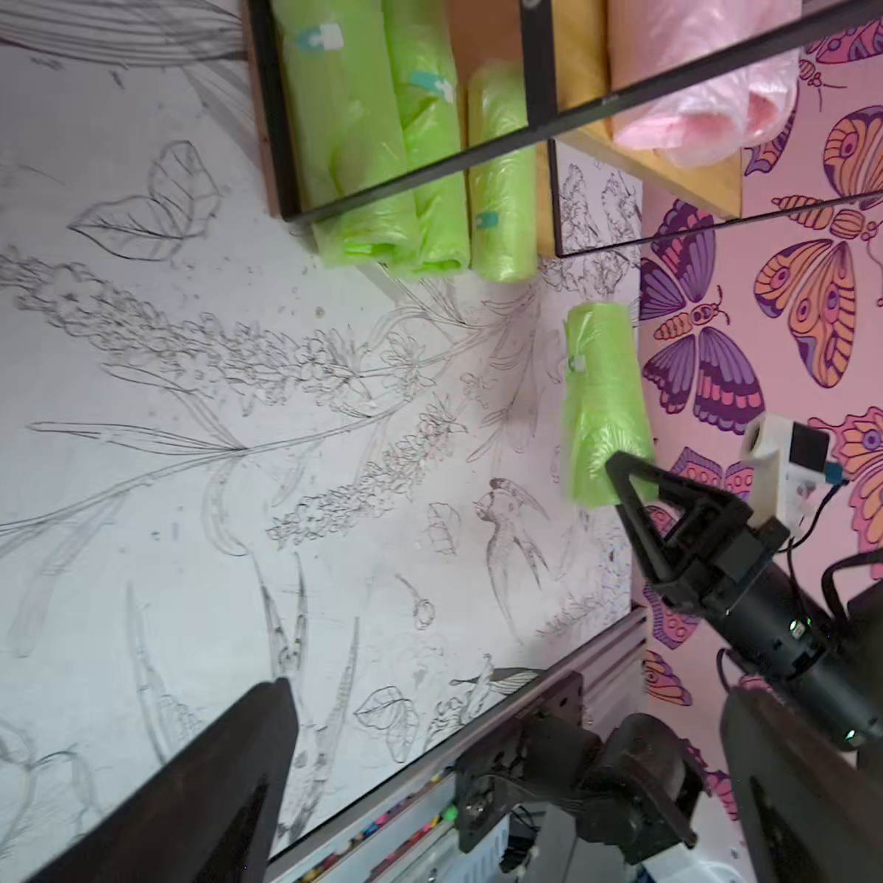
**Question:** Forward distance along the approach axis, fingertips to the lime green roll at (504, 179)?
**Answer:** 32.6 cm

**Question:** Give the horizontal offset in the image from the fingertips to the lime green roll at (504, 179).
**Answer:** left: 0.6 cm

